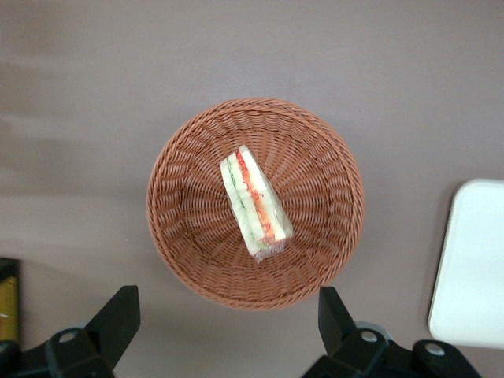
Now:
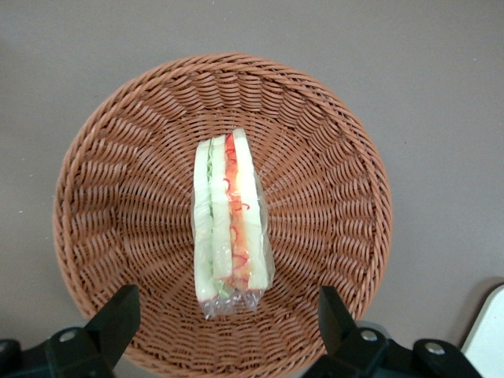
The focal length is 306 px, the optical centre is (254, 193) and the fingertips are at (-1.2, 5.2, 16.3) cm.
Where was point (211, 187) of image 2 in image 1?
[237, 189]
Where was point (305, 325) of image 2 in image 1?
[326, 254]
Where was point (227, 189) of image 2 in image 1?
[247, 188]
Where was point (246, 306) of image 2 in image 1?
[280, 251]
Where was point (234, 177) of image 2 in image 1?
[249, 180]
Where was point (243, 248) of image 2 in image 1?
[266, 220]
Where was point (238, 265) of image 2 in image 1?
[266, 230]
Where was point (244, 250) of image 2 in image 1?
[267, 220]
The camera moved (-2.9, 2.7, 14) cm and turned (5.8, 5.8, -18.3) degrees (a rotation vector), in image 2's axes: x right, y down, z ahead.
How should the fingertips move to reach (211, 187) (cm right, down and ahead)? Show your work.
Match in image 1: (237, 189)
Lens distortion: small, but the point shifts too little to triangulate reliably
Depth by eye ≈ 23.6 cm
Right of the camera = (x - centre x) * depth / focal length = (211 - 254) * 23.6 / 306 = -3.3 cm
Down from the camera = (y - centre y) * depth / focal length = (187 - 193) * 23.6 / 306 = -0.5 cm
Offset = (right, down, depth) - fingertips = (-3.3, -0.5, 23.6) - (-1.2, 5.2, 16.3) = (-2.1, -5.7, 7.3) cm
Would the fingertips close on that exact spot? no
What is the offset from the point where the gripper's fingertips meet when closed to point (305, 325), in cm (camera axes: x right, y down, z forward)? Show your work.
Match in image 1: (326, 254)
Lens distortion: small
Without the rotation = (326, 254) rotated by (-5.8, -5.8, 18.3) degrees = (268, 300)
Disparity in x = 268 - 305 = -37 px
Pixels from centre = 268 - 254 = 14 px
Depth = (focal length * move right - pixels from centre * move ahead) / disparity = (306 * (-2.9) - 14 * 14) / (-37) = (-887.4 - 196) / (-37) = -1083.4 / (-37) = 29.3 cm
Right of the camera ≈ 5.0 cm
Down from the camera ≈ 12.7 cm
Offset = (right, down, depth) - fingertips = (5.0, 12.7, 29.3) - (-1.2, 5.2, 16.3) = (6.2, 7.5, 13.0) cm
Would the fingertips close on that exact spot? no
